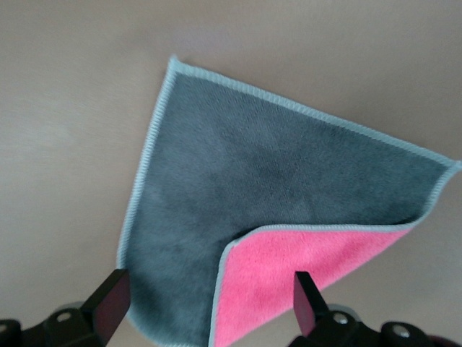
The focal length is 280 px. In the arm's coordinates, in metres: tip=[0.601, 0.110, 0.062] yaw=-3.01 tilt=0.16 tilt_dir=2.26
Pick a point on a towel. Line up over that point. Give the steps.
Towel: pixel (258, 188)
Where the gripper would land: (211, 228)
Gap right in the image ≈ 0.039 m
Gap up in the image ≈ 0.032 m
Image right, in the arm's axes = (cos(yaw), sin(yaw)) = (cos(-3.01), sin(-3.01)) = (-0.991, -0.131)
Image up, in the arm's axes = (-sin(yaw), cos(yaw)) = (0.131, -0.991)
Move = gap right * image right + gap up * image up = 0.039 * (-0.991, -0.131) + 0.032 * (0.131, -0.991) = (-0.034, -0.037) m
Goal = tip + move = (0.601, 0.110) + (-0.034, -0.037) = (0.567, 0.073) m
Length of the move = sqrt((-0.034)^2 + (-0.037)^2) = 0.050 m
Already lined up (within 0.02 m)? 0.050 >= 0.02, so no
